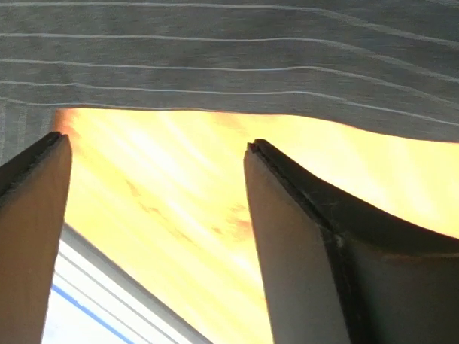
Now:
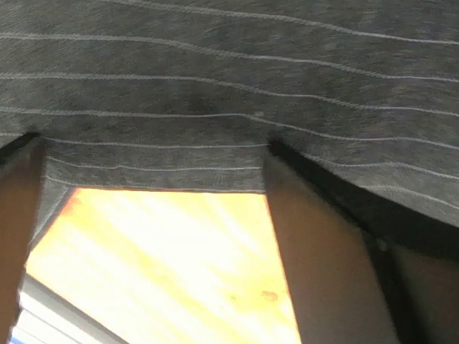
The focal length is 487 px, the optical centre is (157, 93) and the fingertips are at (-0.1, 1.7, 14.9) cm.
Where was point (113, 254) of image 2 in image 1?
[107, 183]
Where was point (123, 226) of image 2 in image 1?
[105, 150]
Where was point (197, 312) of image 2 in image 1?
[193, 250]
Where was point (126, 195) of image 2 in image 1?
[91, 112]
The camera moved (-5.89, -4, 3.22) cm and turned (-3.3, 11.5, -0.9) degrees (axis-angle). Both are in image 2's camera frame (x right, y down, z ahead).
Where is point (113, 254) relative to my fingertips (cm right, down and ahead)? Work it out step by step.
In image 1: (107, 183)
Lens distortion: small
Corrected for the turn = (107, 183) rotated by (3.3, -11.5, 0.9) degrees = (4, 156)
Shift in x = 4 - 113 = -109 px
Pixels from centre = 4 - 157 = -153 px
Depth = (focal length * move right - pixels from centre * move ahead) / shift = (487 * (-5.89) - (-153) * 3.22) / (-109) = (-2868.43 - (-492.66)) / (-109) = -2375.77 / (-109) = 21.8 cm
Right of the camera = (x - centre x) * depth / focal length = (113 - 157) * 21.8 / 487 = -2.0 cm
Down from the camera = (y - centre y) * depth / focal length = (254 - 93) * 21.8 / 487 = 7.2 cm
From the fingertips = (right, down, depth) - fingertips = (-2.0, 7.2, 21.8) - (-0.1, 1.7, 14.9) = (-1.9, 5.5, 6.9) cm
Would the fingertips close on that exact spot? no
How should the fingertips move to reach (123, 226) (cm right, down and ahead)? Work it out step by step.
In image 1: (105, 150)
Lens distortion: small
Corrected for the turn = (105, 150) rotated by (3.3, -11.5, 0.9) degrees = (2, 122)
Shift in x = 2 - 123 = -121 px
Pixels from centre = 2 - 157 = -155 px
Depth = (focal length * move right - pixels from centre * move ahead) / shift = (487 * (-5.89) - (-155) * 3.22) / (-121) = (-2868.43 - (-499.1)) / (-121) = -2369.33 / (-121) = 19.6 cm
Right of the camera = (x - centre x) * depth / focal length = (123 - 157) * 19.6 / 487 = -1.4 cm
Down from the camera = (y - centre y) * depth / focal length = (226 - 93) * 19.6 / 487 = 5.4 cm
From the fingertips = (right, down, depth) - fingertips = (-1.4, 5.4, 19.6) - (-0.1, 1.7, 14.9) = (-1.3, 3.7, 4.7) cm
Would the fingertips close on that exact spot? no
